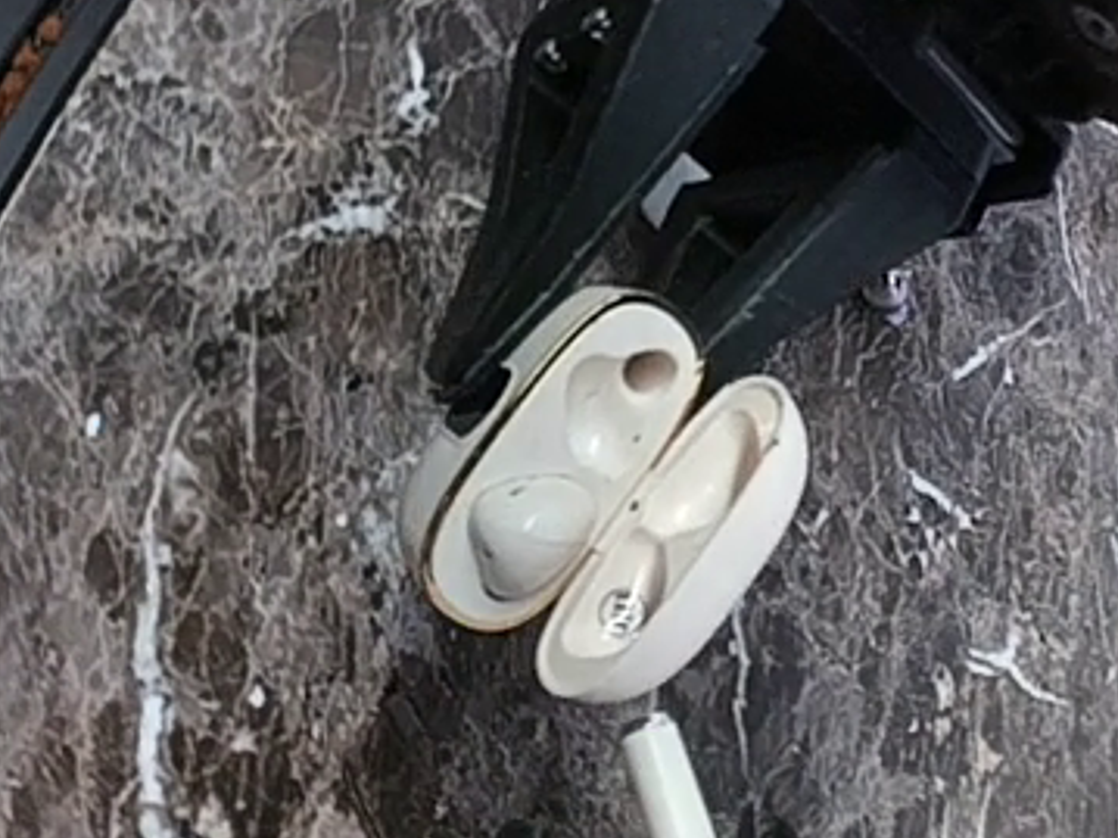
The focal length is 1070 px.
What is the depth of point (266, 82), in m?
0.270
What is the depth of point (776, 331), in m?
0.167
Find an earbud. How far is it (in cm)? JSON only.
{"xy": [530, 524], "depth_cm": 13.7}
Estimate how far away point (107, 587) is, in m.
0.208
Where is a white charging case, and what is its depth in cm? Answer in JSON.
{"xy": [677, 499], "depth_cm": 14.8}
